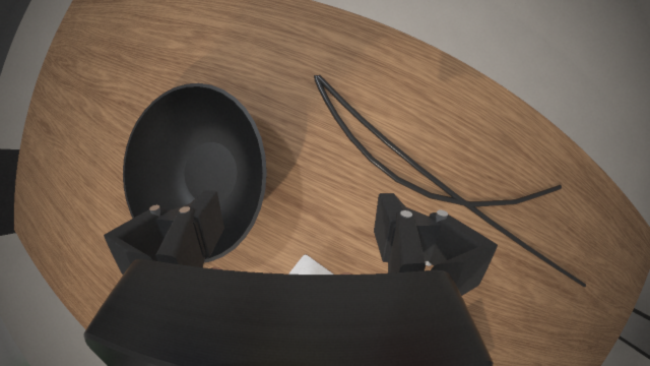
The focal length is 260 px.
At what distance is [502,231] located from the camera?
0.718 ft

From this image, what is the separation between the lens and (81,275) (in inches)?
10.84

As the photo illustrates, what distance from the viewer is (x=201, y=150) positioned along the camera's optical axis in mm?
243

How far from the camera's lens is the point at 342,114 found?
9.21 inches

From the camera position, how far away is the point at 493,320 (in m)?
0.23

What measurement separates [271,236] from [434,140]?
17.8cm

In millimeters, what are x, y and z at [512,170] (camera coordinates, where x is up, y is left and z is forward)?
(13, -192, 221)

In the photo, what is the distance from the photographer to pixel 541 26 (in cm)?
78.5

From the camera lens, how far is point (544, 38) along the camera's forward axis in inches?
30.99

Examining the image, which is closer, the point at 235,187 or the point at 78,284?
the point at 235,187

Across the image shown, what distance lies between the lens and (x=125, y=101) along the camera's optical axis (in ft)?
0.84

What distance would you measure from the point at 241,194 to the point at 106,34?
0.36 m

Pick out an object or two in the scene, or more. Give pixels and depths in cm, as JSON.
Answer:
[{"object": "bowl", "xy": [197, 159], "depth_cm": 24.3}]

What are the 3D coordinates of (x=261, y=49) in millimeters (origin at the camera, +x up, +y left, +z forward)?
(136, 65, 238)

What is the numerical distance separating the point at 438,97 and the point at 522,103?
10.5cm

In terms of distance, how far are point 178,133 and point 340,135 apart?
16.3cm

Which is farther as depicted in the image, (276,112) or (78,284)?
(78,284)

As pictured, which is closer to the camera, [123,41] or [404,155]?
[404,155]
